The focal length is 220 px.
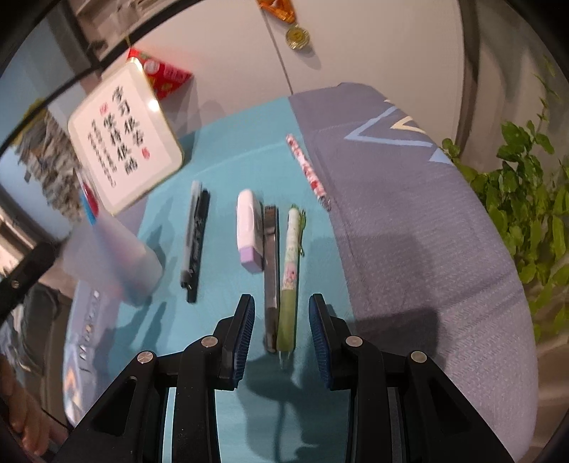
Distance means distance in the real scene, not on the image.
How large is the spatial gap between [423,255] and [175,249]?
0.237 metres

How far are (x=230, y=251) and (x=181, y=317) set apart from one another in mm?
75

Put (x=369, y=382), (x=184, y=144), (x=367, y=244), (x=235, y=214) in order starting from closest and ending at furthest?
(x=369, y=382)
(x=367, y=244)
(x=235, y=214)
(x=184, y=144)

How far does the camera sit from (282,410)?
111 mm

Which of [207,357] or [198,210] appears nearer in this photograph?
[207,357]

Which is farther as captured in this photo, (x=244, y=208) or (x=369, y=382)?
(x=244, y=208)

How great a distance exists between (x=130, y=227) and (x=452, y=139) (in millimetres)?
925

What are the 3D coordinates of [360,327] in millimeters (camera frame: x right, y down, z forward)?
(51, 55, 129)

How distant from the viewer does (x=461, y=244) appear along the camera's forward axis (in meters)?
0.131

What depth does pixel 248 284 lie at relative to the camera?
0.172 meters

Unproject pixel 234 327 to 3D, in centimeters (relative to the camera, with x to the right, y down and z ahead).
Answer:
(-2.1, 3.6, 8.8)

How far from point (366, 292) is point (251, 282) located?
0.088 metres

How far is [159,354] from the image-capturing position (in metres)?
0.157

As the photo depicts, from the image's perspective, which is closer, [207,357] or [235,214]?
[207,357]

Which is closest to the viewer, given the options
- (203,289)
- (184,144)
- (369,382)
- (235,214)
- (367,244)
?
(369,382)

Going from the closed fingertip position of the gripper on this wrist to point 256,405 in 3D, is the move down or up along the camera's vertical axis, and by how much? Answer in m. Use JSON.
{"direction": "down", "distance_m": 0.072}

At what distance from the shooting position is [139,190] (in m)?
0.313

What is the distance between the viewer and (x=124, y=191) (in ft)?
1.005

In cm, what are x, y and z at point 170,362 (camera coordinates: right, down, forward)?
(-4.4, 4.6, 6.8)

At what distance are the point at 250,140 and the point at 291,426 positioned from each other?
0.333 metres

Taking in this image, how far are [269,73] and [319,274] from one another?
1.788 ft

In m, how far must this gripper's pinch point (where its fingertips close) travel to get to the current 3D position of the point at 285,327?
0.021

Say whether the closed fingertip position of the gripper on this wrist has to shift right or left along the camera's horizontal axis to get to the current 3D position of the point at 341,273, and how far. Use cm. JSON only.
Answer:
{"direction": "right", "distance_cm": 4.1}

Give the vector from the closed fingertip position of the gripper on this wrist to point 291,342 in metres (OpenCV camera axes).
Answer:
(0.004, 0.029, 0.005)

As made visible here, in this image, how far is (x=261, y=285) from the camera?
16.9 centimetres

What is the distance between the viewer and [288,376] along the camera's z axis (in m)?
0.124

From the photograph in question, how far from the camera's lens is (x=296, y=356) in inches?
5.14
